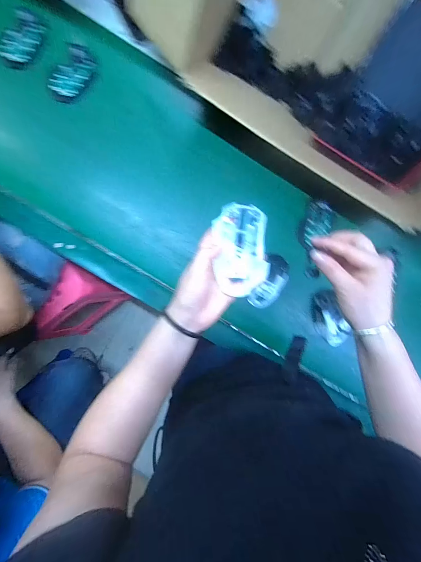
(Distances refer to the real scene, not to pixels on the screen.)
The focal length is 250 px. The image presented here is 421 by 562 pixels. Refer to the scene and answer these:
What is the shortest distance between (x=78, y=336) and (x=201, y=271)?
1178 millimetres

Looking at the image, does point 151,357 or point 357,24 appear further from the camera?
point 357,24

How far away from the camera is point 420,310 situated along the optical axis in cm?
57.8

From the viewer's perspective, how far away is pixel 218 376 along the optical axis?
428 mm

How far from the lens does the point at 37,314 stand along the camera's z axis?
778 mm

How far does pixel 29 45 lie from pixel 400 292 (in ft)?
3.145

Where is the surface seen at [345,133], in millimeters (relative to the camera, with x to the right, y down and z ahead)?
(251, -274, 466)

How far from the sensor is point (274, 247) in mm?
579

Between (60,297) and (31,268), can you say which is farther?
(60,297)

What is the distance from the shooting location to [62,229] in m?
0.520

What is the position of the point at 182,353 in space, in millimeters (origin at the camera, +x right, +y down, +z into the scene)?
(-36, 90, 314)

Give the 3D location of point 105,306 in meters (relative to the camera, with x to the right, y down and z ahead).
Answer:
(-0.475, 0.114, 1.131)

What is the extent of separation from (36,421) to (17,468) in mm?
98

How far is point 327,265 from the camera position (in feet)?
0.962

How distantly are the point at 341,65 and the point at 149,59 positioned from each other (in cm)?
38.7

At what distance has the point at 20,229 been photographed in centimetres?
59.0

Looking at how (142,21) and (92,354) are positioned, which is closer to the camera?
(142,21)

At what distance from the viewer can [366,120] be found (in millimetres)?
443

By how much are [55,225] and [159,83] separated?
374 mm

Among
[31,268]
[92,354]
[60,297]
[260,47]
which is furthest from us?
[92,354]

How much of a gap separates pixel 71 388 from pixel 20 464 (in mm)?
184

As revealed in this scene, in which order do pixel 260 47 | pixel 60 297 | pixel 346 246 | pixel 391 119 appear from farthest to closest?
pixel 60 297, pixel 260 47, pixel 391 119, pixel 346 246

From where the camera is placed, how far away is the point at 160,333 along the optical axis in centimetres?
30.7
